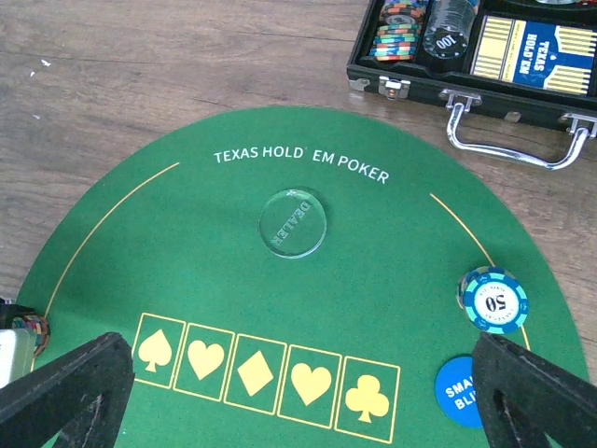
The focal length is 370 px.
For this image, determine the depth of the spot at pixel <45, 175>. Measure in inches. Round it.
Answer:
Depth: 15 inches.
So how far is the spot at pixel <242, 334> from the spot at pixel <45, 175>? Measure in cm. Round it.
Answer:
Straight line: 27 centimetres.
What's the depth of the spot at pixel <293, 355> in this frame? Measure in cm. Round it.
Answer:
Somewhere near 30 centimetres.
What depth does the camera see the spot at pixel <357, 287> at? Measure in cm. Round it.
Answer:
30 centimetres from the camera.
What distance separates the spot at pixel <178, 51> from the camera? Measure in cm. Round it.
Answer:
About 40 centimetres from the camera.
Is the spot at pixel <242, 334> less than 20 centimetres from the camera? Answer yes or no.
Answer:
no
